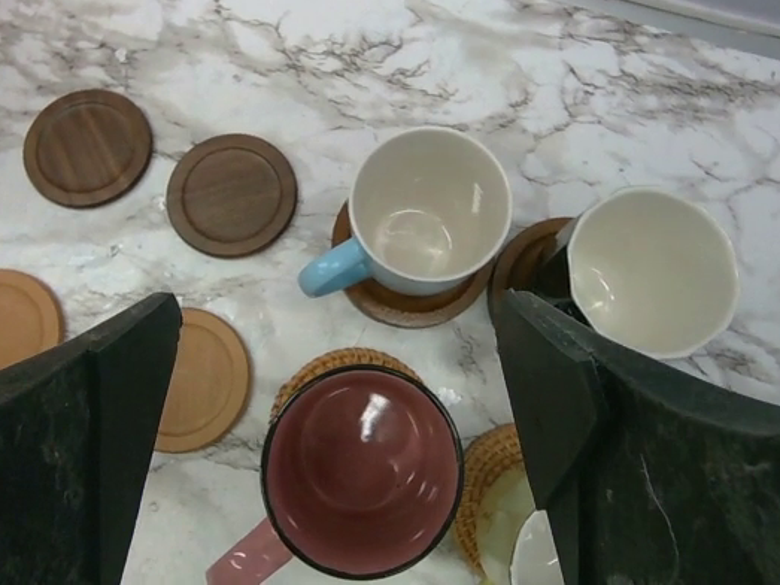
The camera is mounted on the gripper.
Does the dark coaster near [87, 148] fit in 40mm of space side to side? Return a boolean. False
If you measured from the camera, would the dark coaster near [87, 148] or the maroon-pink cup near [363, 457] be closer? The maroon-pink cup.
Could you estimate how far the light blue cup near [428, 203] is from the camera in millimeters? Around 385mm.
